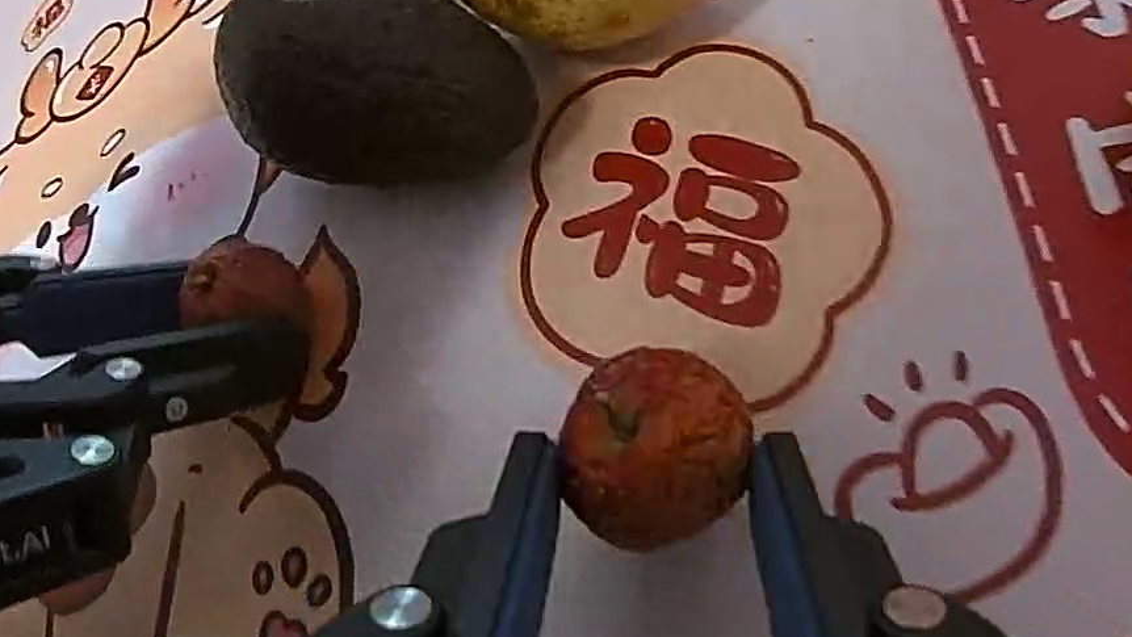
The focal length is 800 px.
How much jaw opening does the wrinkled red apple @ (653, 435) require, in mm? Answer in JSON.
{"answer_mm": 28}

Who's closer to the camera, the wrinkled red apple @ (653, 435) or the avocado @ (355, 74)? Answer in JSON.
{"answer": "wrinkled red apple"}

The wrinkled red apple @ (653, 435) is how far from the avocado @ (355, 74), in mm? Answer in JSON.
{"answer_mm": 99}

